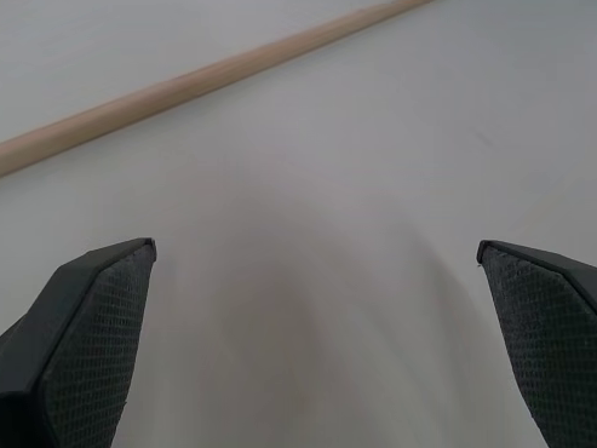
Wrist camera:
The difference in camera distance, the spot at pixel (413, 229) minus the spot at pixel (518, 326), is two inches.
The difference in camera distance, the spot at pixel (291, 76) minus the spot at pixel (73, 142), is one inch.
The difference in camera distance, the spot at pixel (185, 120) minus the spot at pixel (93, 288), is three inches.
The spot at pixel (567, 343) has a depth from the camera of three inches.
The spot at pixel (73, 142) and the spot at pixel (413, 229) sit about four inches from each other.
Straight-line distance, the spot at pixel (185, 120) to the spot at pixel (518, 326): four inches.
